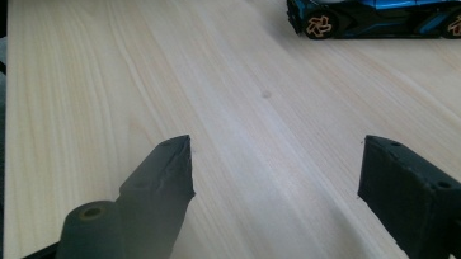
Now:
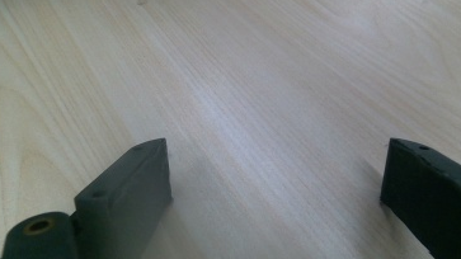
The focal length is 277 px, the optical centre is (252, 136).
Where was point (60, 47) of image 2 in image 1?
[195, 138]
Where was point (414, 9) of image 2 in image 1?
out of view
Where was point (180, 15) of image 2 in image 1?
[304, 112]
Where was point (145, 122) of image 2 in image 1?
[282, 233]
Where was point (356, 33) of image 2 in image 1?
out of view
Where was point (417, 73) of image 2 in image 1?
out of view
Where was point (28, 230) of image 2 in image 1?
on the gripper
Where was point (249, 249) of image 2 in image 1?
out of view
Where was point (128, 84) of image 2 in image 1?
[262, 186]
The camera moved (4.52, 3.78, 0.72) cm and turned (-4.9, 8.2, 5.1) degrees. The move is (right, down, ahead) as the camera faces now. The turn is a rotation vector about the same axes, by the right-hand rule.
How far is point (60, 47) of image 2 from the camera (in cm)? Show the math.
Same point in image 1: (195, 138)
Lens distortion: small
Corrected for the turn = (195, 138) rotated by (4.9, -8.2, -5.1) degrees = (151, 121)
Parallax in x = 151 - 60 = 91 px
Pixels from centre = 151 - 252 = -101 px
Depth = (focal length * move right - pixels from centre * move ahead) / parallax = (277 * 4.52 - (-101) * 0.72) / 91 = (1252.04 - (-72.72)) / 91 = 1324.76 / 91 = 14.6 cm
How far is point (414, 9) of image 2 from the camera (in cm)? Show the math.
Same point in image 1: out of view, so can't triangulate
Depth by eye: about 15.3 cm
